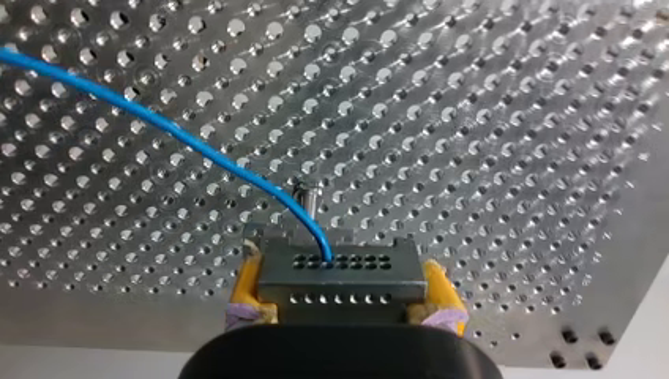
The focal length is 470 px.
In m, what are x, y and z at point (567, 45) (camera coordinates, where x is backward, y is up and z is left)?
(-0.247, 0.082, -0.119)

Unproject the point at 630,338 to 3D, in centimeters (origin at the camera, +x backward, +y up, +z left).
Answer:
(-38.1, -10.8, -23.5)

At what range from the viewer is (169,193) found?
11.71 inches

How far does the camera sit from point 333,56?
25.1cm

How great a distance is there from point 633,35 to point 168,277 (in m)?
0.32

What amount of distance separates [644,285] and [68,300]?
41.1 cm

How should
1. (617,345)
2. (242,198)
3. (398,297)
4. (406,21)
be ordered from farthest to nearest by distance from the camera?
(617,345) > (242,198) > (406,21) > (398,297)

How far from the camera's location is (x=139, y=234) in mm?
314

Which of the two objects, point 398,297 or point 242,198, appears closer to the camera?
point 398,297

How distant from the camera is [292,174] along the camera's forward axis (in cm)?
29.0

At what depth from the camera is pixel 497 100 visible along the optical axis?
0.26 meters

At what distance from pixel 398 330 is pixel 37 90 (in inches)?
10.48

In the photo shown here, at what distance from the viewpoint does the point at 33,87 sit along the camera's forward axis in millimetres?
262

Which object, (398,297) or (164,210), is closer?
(398,297)

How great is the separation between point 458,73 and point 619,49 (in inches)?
3.26

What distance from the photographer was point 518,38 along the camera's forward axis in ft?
0.81

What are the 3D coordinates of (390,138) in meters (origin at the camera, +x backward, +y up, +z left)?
(-0.276, 0.038, -0.031)

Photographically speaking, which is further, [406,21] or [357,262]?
[406,21]

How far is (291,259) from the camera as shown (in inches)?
4.84

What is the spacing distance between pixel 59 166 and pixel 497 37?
262 mm

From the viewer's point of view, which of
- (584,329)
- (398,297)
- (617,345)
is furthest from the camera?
(617,345)

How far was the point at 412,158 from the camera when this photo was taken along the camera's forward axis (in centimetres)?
28.3

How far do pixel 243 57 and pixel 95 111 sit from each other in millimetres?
92
